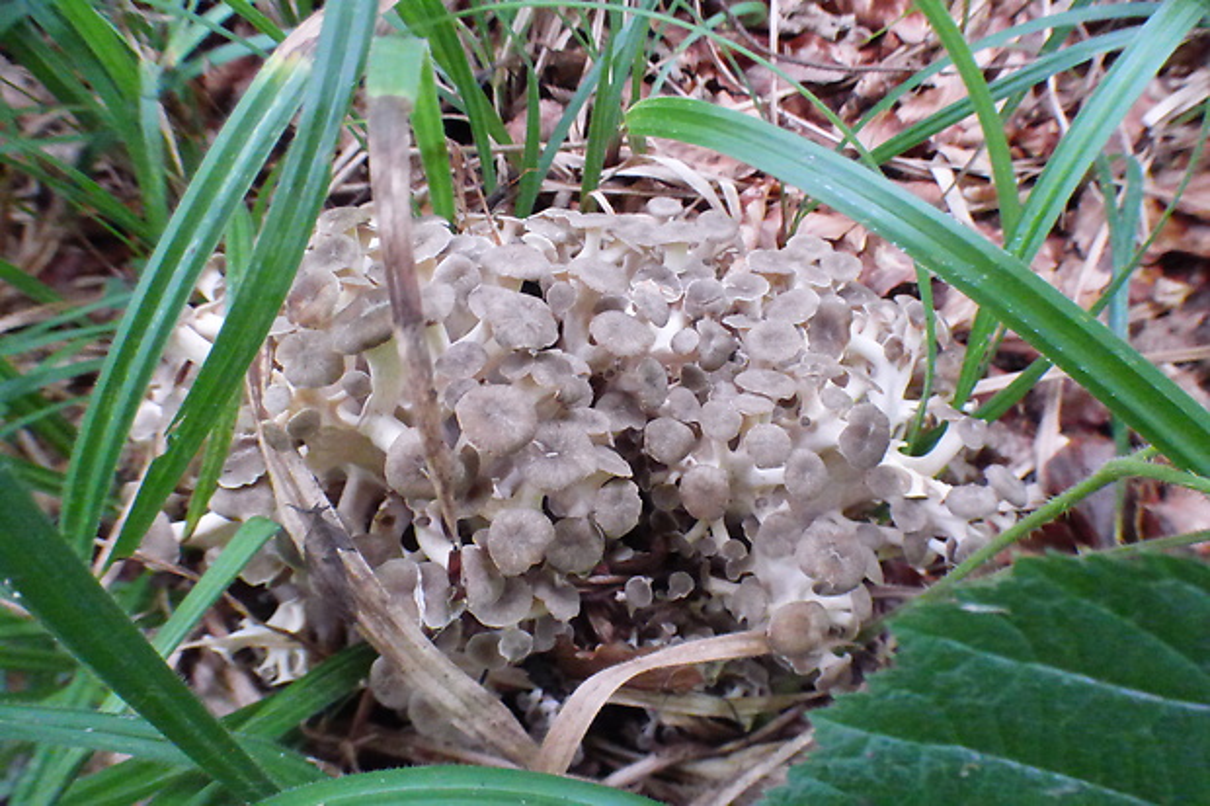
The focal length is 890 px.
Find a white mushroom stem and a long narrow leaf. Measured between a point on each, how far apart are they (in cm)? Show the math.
White mushroom stem: pixel (383, 379), depth ≈ 21.7 cm
Long narrow leaf: pixel (176, 283), depth ≈ 17.4 cm
Difference in the image plane ≈ 3.5 cm
Depth difference = 21.7 − 17.4 = 4.3 cm
Distance = √(difference in the image plane² + depth difference²) = √(3.5² + 4.3²) = 5.5 cm
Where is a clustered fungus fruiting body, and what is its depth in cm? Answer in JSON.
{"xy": [617, 434], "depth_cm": 24.0}
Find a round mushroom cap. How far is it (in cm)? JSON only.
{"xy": [514, 317], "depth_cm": 21.1}
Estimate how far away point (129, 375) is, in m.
0.175
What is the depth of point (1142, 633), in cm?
13.8
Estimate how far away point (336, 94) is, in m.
0.169
